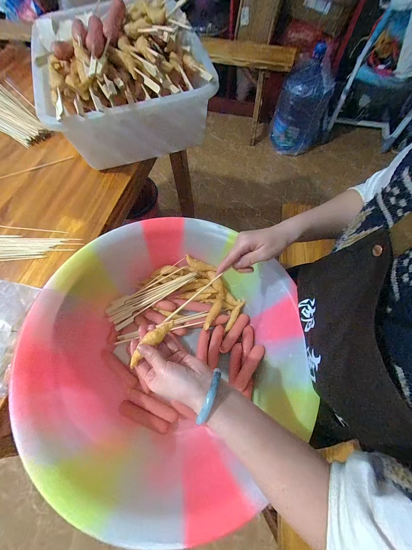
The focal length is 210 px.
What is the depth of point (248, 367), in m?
0.430
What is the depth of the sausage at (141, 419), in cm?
38.5
